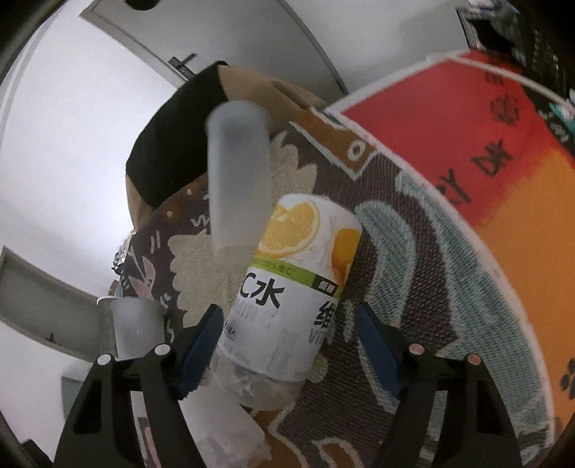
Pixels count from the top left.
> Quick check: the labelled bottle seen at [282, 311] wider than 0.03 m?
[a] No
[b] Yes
[b] Yes
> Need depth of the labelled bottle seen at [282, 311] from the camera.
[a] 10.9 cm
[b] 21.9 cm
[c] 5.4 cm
[a] 10.9 cm
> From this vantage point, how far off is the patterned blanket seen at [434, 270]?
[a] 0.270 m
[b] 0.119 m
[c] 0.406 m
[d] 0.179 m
[b] 0.119 m
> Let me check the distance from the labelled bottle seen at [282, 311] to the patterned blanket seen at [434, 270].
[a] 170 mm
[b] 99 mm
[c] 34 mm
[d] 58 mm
[b] 99 mm
